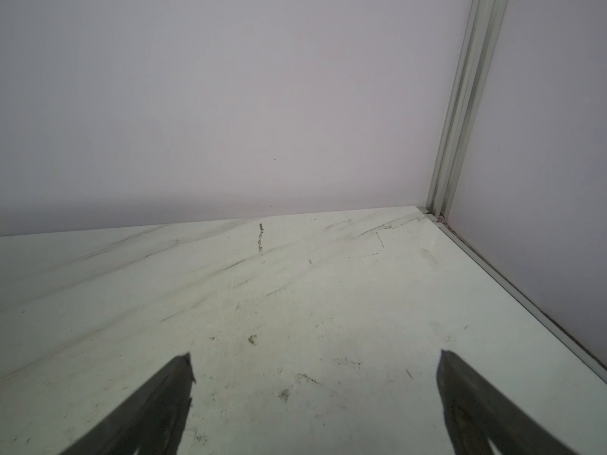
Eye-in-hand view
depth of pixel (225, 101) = 366 mm
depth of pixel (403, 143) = 431 mm
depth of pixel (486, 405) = 68 mm
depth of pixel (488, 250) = 394 mm
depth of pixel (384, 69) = 372 mm
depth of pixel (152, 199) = 419 mm
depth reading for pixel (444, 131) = 425 mm
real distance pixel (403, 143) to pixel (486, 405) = 424 mm
